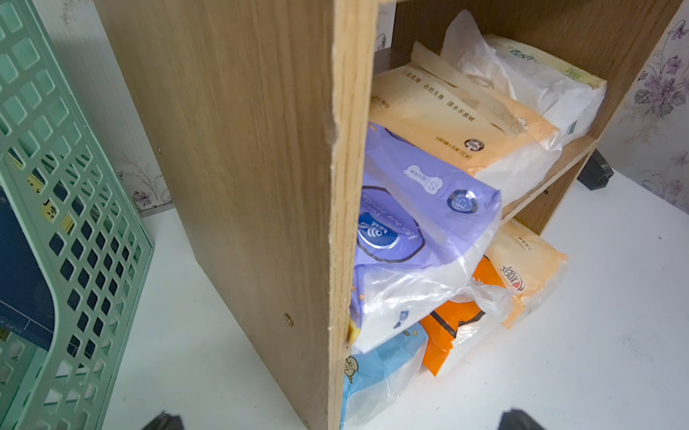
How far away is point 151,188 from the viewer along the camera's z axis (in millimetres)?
487

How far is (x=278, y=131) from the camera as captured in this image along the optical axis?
104 mm

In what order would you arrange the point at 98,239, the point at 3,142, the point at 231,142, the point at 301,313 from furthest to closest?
1. the point at 98,239
2. the point at 3,142
3. the point at 301,313
4. the point at 231,142

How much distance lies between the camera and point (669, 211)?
525 millimetres

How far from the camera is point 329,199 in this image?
0.314 ft

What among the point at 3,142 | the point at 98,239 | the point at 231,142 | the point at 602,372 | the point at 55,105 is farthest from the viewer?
the point at 602,372

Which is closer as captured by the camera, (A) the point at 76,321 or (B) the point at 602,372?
(A) the point at 76,321

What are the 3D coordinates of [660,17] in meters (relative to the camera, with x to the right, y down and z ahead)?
(0.230, -0.134, 0.256)

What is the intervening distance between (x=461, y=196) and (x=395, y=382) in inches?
6.28

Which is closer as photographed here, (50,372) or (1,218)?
(50,372)

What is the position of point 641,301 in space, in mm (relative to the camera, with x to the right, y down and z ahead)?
(358, 99, 405)

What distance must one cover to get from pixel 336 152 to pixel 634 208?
2.054 feet

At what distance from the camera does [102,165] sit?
0.330m

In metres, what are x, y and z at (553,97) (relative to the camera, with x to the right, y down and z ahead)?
(0.147, -0.077, 0.244)

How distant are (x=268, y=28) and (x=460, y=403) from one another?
13.28 inches

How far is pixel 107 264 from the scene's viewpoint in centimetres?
33.0

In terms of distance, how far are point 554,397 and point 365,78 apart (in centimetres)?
37.0

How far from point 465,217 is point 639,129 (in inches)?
26.56

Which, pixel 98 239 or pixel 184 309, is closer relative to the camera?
pixel 98 239

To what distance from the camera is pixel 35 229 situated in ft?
0.787

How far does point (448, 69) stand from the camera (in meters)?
0.244

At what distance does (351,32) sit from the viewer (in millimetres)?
71

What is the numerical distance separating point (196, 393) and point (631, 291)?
50.9 cm
